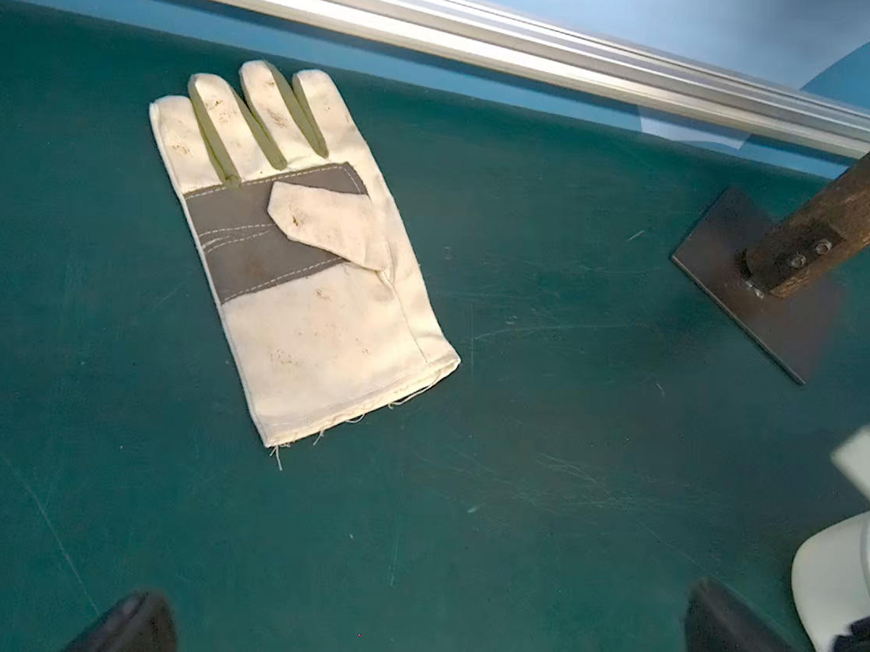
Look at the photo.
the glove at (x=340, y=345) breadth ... 0.13 m
